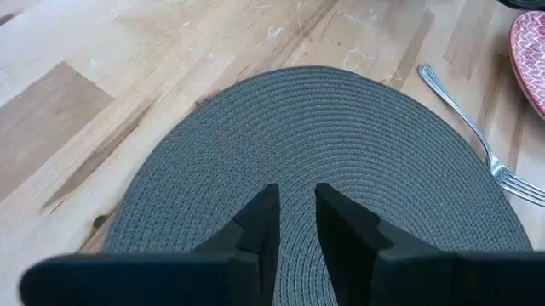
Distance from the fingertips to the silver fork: 28.2 centimetres.
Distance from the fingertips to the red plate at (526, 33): 41.5 centimetres.
